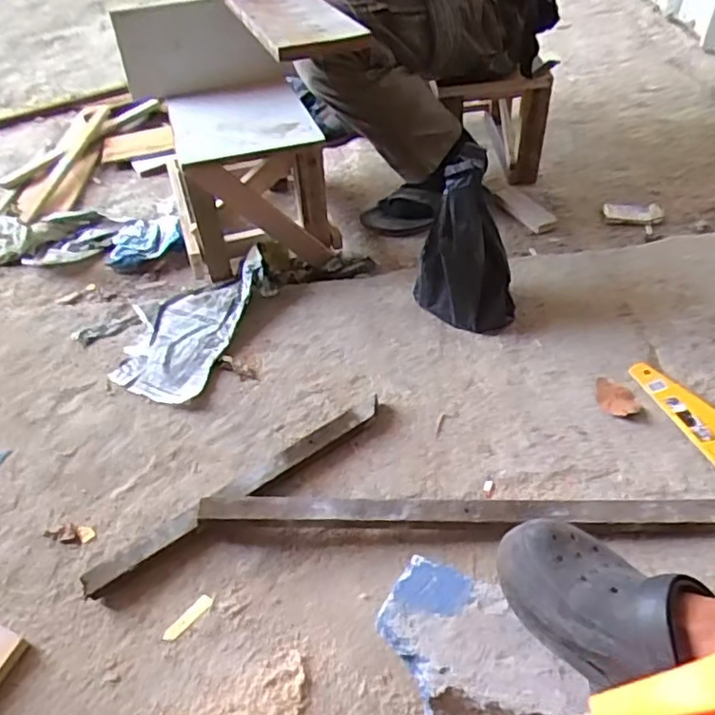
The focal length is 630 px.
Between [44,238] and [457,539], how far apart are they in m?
0.993

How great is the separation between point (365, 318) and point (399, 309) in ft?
0.204

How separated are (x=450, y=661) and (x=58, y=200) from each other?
4.155 feet

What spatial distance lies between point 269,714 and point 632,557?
426 mm

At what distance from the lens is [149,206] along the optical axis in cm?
130.5

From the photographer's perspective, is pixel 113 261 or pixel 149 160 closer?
pixel 113 261

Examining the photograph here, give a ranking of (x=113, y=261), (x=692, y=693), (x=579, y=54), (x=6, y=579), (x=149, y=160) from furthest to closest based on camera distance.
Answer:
(x=579, y=54) > (x=149, y=160) > (x=113, y=261) > (x=6, y=579) > (x=692, y=693)

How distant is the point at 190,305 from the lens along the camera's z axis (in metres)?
1.035

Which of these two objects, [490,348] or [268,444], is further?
[490,348]

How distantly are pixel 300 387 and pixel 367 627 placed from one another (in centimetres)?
36.0

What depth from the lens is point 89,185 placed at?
4.631 feet

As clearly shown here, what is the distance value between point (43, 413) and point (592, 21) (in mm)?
2216

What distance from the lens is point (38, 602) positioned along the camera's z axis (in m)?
0.705

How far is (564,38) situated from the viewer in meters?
2.035

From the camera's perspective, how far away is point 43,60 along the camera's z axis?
1.856 m

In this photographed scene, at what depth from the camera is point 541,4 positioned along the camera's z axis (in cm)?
117.0

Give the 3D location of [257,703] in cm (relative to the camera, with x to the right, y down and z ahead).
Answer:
(-9.9, 34.0, 61.6)

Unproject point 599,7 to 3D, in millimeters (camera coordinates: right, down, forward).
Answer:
(910, -1317, 2355)

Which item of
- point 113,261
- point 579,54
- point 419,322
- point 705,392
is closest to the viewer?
point 705,392

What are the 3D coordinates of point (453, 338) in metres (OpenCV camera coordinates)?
(0.146, -0.030, 0.960)

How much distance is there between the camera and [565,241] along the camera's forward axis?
1.189 m

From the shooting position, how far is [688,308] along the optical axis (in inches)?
39.36
